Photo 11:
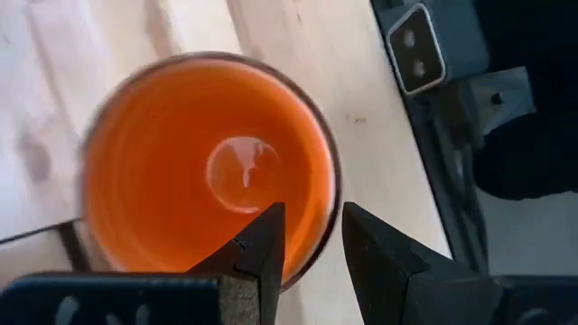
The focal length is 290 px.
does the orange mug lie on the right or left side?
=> left
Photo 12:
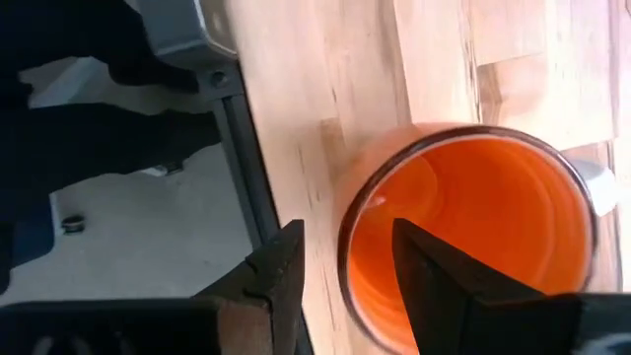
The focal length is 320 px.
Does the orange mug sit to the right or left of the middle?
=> right
